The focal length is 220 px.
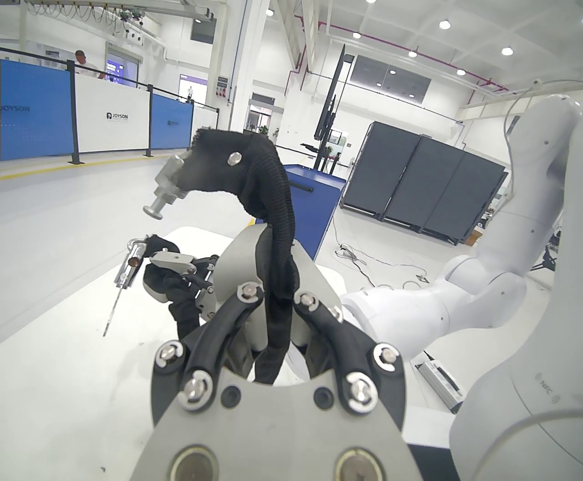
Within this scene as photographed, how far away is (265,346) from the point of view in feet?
0.33

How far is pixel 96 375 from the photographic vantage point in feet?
0.97

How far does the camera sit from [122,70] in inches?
186.83

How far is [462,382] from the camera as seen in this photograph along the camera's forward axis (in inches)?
49.61

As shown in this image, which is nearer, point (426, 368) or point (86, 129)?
point (426, 368)

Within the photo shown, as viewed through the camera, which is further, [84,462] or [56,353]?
[56,353]

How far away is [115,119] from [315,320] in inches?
170.95

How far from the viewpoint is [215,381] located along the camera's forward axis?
0.06 meters

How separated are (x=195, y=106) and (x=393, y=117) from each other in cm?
500.7

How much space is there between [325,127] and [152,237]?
2.54 metres

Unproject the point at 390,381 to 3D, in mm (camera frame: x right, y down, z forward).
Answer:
(34, 42, 64)

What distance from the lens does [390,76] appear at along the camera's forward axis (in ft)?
17.82

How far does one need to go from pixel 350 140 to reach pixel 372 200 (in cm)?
251.6

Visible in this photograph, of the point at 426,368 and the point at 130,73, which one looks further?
the point at 130,73

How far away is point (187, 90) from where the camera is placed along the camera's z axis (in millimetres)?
5357

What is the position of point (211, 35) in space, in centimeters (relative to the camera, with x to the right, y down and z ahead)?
(-166.7, -514.6, 504.8)

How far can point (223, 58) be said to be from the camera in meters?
4.64

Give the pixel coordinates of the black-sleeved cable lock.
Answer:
[268, 182]

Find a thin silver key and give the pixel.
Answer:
(113, 310)
